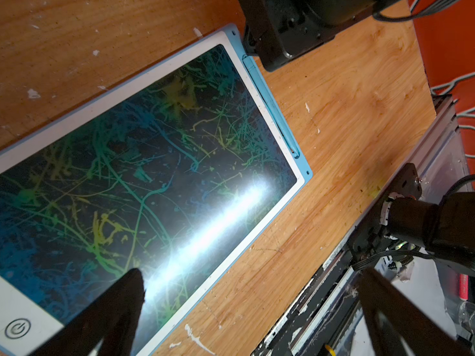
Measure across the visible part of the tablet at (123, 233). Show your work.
True size: about 19.4 cm
Edge pixels: (59, 119), (176, 326)
Size in pixels = sqrt((176 - 59)^2 + (326 - 119)^2) = 238 px
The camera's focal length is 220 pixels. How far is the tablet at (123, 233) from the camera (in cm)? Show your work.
Depth = focal length * true size / size in pixels = 220 * 19.4 / 238 = 17.9 cm
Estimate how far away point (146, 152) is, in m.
0.187
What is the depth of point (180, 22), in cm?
19.9
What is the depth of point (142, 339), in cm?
19.2
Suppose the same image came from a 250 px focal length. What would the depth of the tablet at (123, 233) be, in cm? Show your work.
Depth = focal length * true size / size in pixels = 250 * 19.4 / 238 = 20.4 cm
